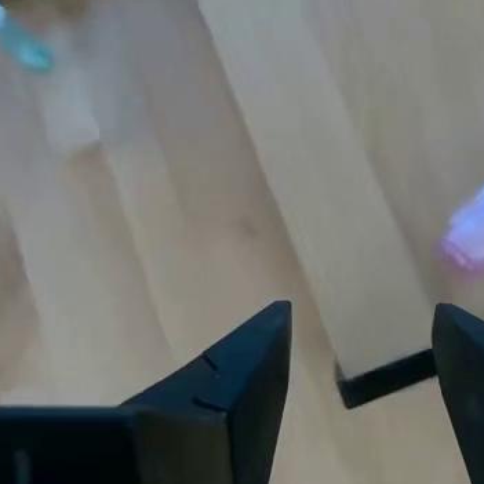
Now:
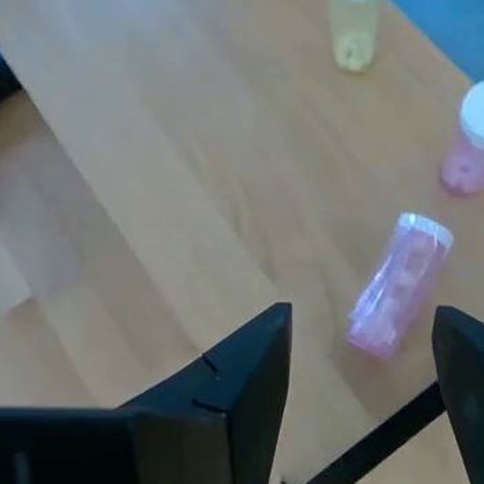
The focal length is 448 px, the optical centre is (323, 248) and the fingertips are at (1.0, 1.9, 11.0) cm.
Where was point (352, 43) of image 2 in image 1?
out of view
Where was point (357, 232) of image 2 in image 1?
[476, 145]
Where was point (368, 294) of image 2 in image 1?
[473, 208]
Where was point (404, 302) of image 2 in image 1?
out of view
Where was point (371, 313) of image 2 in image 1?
[469, 227]
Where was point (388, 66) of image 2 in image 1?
out of view
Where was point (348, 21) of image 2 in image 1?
out of view
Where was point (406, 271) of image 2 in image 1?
out of view
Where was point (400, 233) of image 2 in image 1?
out of view
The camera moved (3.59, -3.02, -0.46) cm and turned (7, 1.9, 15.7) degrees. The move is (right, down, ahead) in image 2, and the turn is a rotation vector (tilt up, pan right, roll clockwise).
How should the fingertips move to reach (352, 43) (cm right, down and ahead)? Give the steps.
Match in image 1: out of view, so can't triangulate
Depth ≈ 23.2 cm
Right of the camera = (x - centre x) · depth / focal length = (352 - 323) · 23.2 / 448 = 1.5 cm
Down from the camera = (y - centre y) · depth / focal length = (43 - 248) · 23.2 / 448 = -10.6 cm
From the fingertips = (right, down, depth) - fingertips = (1.5, -10.6, 23.2) - (1.0, 1.9, 11.0) = (0.5, -12.5, 12.2) cm
If I closed now, would that point be between the fingertips? no
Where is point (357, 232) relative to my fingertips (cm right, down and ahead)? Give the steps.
Match in image 1: (476, 145)
Lens distortion: small
Without the rotation = (476, 145) rotated by (-7, -1.9, -15.7) degrees = (431, 167)
Shift in x = 431 - 357 = 74 px
Pixels from centre = 431 - 323 = 108 px
Depth = (focal length · move right - pixels from centre · move ahead) / shift = (448 · 3.59 - 108 · (-0.46)) / 74 = (1608.32 - (-49.68)) / 74 = 1658 / 74 = 22.4 cm
Right of the camera = (x - centre x) · depth / focal length = (357 - 323) · 22.4 / 448 = 1.7 cm
Down from the camera = (y - centre y) · depth / focal length = (232 - 248) · 22.4 / 448 = -0.8 cm
From the fingertips = (right, down, depth) - fingertips = (1.7, -0.8, 22.4) - (1.0, 1.9, 11.0) = (0.7, -2.7, 11.4) cm
If I closed now, would that point be between the fingertips? no
